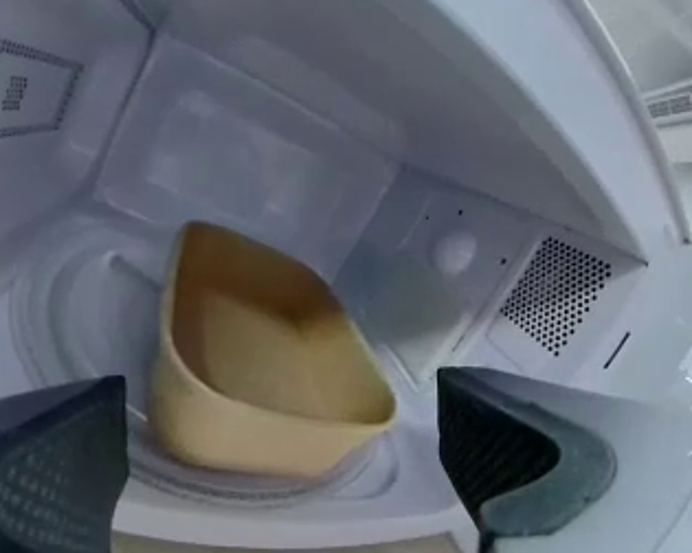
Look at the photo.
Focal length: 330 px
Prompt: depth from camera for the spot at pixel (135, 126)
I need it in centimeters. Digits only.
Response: 24.2

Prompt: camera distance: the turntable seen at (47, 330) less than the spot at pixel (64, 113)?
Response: Yes.

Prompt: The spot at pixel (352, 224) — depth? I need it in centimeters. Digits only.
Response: 36.9

